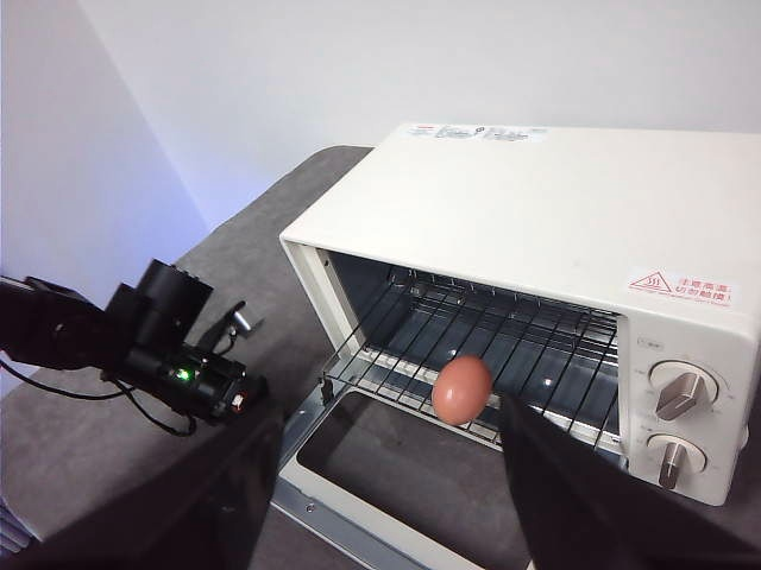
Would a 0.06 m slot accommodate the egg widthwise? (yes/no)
Yes
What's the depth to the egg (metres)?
Around 0.440 m
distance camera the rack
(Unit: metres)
Around 0.544 m
